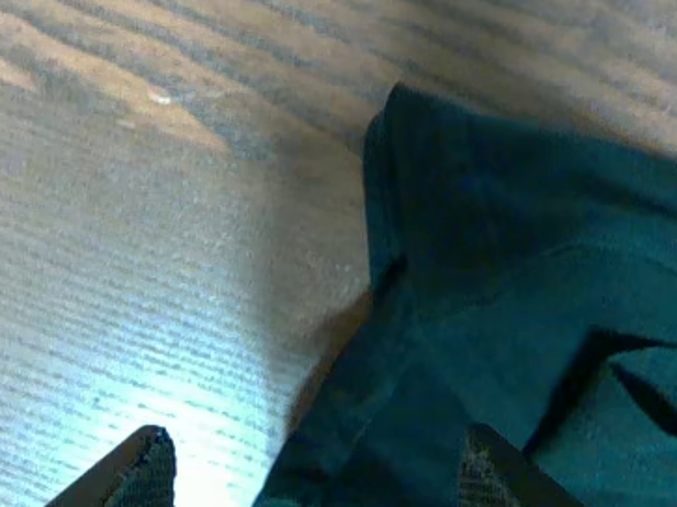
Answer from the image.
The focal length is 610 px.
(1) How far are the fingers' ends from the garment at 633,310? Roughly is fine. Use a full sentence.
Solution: The distance separating the garment at 633,310 from the fingertips is 13 centimetres.
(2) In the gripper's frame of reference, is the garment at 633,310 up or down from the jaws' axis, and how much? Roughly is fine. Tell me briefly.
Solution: Move 2 centimetres down.
